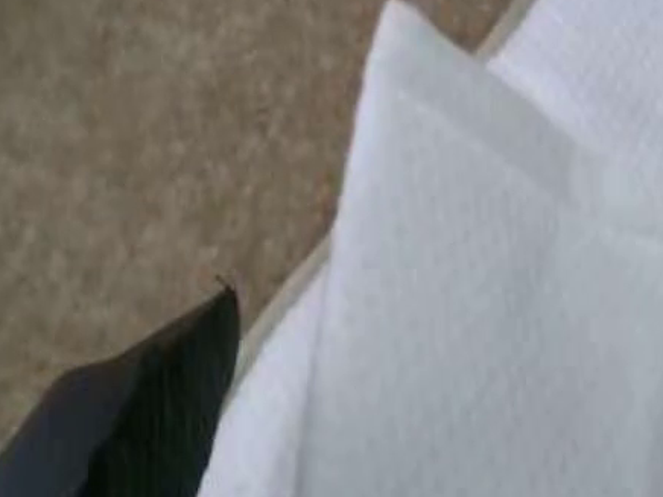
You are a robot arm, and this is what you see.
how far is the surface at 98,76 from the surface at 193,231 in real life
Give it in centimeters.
5.8 cm.
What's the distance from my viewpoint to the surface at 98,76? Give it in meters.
0.230 m.
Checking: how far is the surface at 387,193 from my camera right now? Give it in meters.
0.150 m.
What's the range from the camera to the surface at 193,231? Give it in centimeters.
19.6 cm.
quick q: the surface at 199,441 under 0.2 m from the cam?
Yes.
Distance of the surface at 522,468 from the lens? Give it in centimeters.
13.5 cm.
